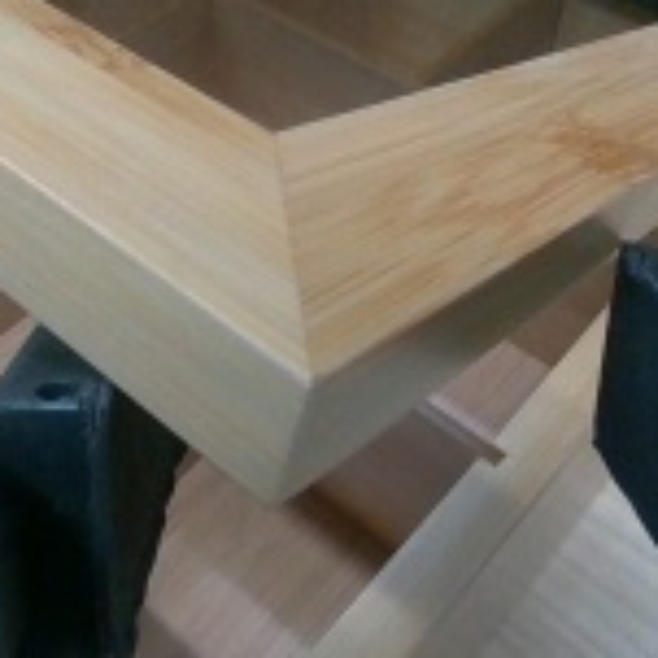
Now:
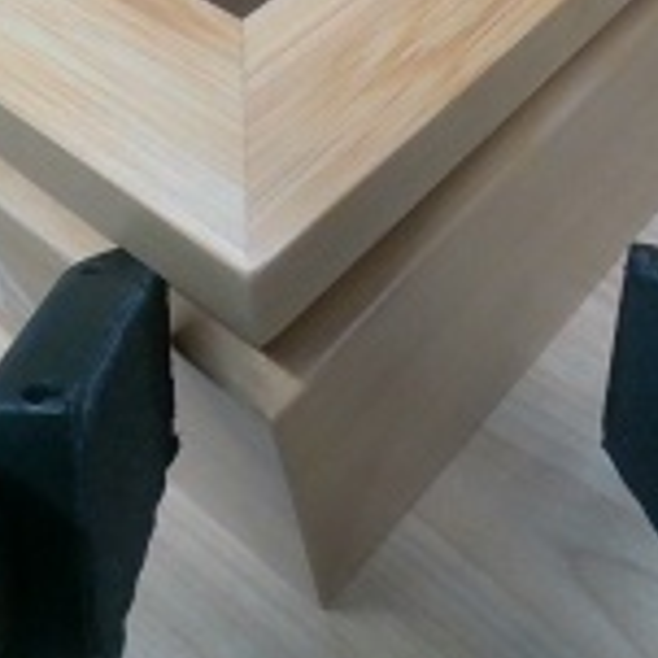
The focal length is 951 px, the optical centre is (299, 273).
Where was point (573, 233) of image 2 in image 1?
[468, 629]
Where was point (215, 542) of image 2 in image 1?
out of view
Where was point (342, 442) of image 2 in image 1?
out of view
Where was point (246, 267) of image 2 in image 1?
moved
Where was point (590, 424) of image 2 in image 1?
out of view
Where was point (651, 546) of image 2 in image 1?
out of view
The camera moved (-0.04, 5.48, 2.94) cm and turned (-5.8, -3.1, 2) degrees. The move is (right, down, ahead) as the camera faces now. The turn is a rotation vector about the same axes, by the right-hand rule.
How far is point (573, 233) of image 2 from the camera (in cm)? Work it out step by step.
Same point in image 1: (468, 629)
Lens distortion: small
Corrected for the turn = (468, 629) rotated by (5.8, 3.1, -2) degrees = (526, 519)
Parallax in y = 519 − 233 = 286 px
Pixels from centre = 519 − 273 = 246 px
Depth = (focal length × move down − pixels from centre × move ahead) / parallax = (951 × 5.48 − 246 × 2.94) / 286 = (5211.48 − 723.24) / 286 = 4488.24 / 286 = 15.7 cm
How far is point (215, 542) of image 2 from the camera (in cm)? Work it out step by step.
Same point in image 1: out of view, so can't triangulate
Depth ≈ 16.7 cm
